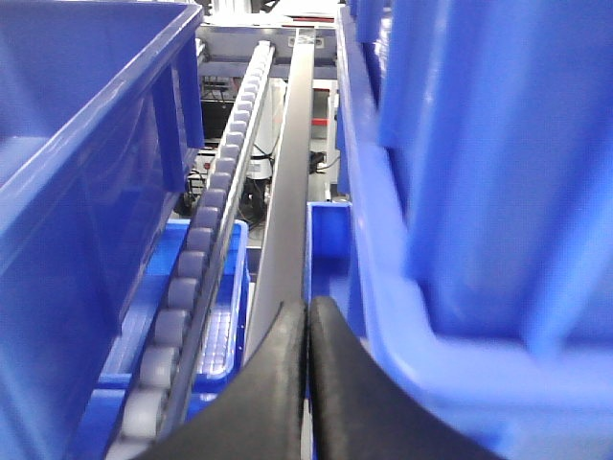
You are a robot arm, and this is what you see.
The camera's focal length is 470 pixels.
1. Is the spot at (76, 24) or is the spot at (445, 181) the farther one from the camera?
the spot at (76, 24)
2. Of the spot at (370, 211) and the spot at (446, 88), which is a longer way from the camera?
the spot at (370, 211)
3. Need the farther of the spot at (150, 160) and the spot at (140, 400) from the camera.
the spot at (150, 160)
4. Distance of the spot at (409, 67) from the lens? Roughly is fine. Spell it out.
twenty-one centimetres
